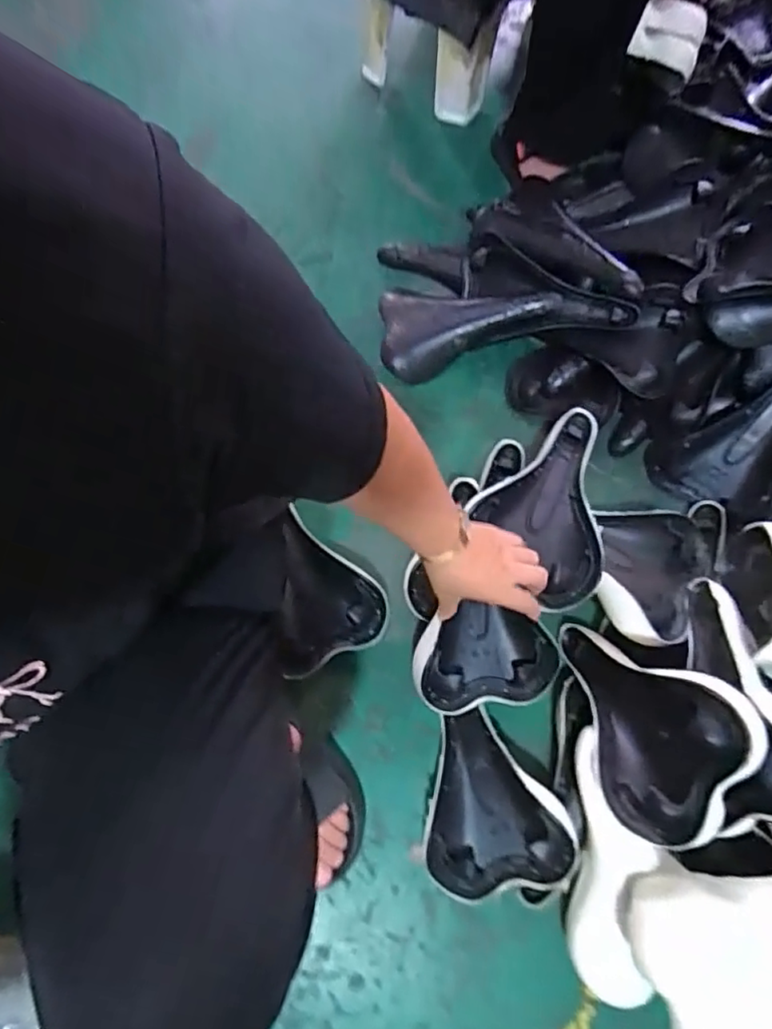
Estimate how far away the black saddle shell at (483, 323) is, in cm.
86.0
